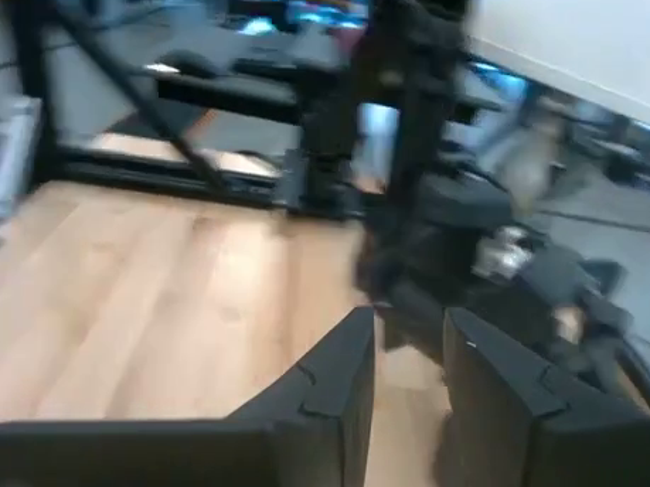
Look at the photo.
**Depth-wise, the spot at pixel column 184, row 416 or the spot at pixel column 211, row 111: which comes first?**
the spot at pixel column 184, row 416

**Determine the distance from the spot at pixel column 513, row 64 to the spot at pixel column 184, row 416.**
about 41 cm

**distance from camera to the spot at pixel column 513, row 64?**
about 40 cm

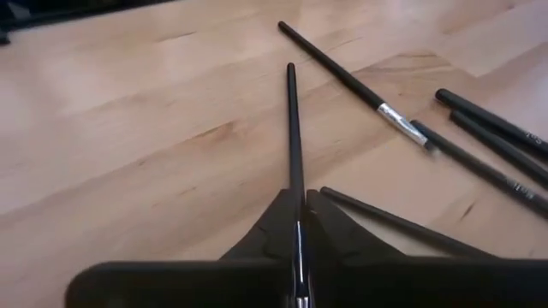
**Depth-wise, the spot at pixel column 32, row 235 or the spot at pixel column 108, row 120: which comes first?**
the spot at pixel column 32, row 235

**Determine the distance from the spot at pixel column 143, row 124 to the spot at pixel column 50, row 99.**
about 5 cm

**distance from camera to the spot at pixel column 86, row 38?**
about 16 cm

